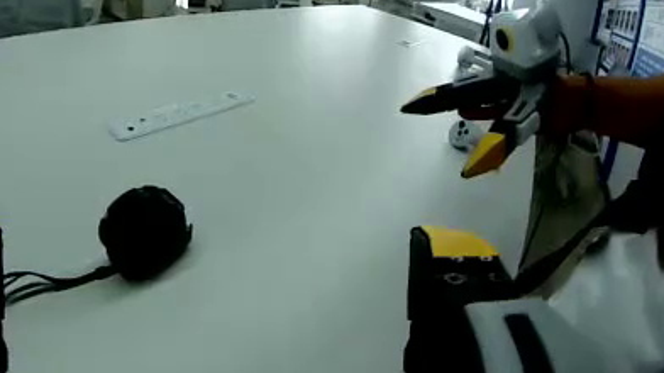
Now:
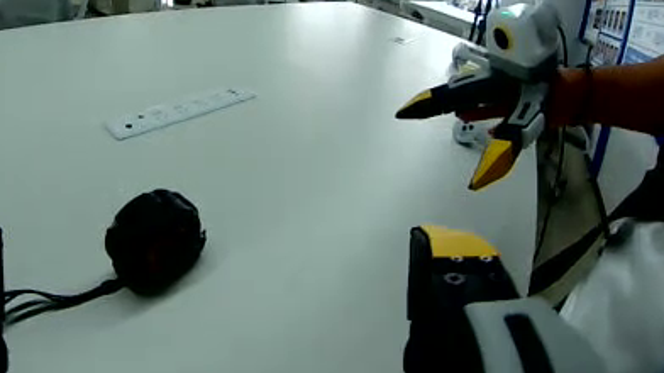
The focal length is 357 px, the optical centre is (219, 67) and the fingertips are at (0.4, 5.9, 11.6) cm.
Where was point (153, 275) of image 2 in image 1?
[143, 264]
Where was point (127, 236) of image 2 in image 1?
[118, 227]
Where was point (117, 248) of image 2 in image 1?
[109, 237]
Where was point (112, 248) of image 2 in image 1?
[105, 237]
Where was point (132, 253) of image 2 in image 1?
[123, 243]
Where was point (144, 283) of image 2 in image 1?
[134, 272]
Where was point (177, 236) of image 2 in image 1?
[164, 228]
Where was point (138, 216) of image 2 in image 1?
[127, 209]
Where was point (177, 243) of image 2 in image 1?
[165, 234]
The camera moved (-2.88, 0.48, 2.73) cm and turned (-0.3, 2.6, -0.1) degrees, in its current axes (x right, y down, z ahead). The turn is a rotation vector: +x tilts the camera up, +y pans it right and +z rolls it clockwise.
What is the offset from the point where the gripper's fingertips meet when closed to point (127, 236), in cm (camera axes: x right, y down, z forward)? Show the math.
Match in image 1: (118, 227)
Lens distortion: significant, but it mostly cancels in the depth
Corrected for the turn = (118, 227) rotated by (0.3, -2.6, 0.1) degrees = (100, 227)
Shift in x = 100 − 127 = -27 px
Pixels from centre = 100 − 219 = -119 px
Depth = (focal length × move right − pixels from centre × move ahead) ÷ shift = (357 × (-2.88) − (-119) × 2.73) ÷ (-27) = (-1028.16 − (-324.87)) ÷ (-27) = -703.29 ÷ (-27) = 26.0 cm
Right of the camera ≈ -7.4 cm
Down from the camera ≈ 13.7 cm
Offset = (right, down, depth) − fingertips = (-7.4, 13.7, 26.0) − (0.4, 5.9, 11.6) = (-7.8, 7.8, 14.4) cm
Between the fingers? no
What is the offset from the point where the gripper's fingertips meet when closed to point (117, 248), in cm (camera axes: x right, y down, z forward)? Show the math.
Match in image 1: (109, 237)
Lens distortion: significant, but it mostly cancels in the depth
Corrected for the turn = (109, 237) rotated by (0.3, -2.6, 0.1) degrees = (91, 237)
Shift in x = 91 − 117 = -26 px
Pixels from centre = 91 − 219 = -128 px
Depth = (focal length × move right − pixels from centre × move ahead) ÷ shift = (357 × (-2.88) − (-128) × 2.73) ÷ (-26) = (-1028.16 − (-349.44)) ÷ (-26) = -678.72 ÷ (-26) = 26.1 cm
Right of the camera ≈ -8.5 cm
Down from the camera ≈ 15.0 cm
Offset = (right, down, depth) − fingertips = (-8.5, 15.0, 26.1) − (0.4, 5.9, 11.6) = (-8.9, 9.1, 14.5) cm
Between the fingers? no
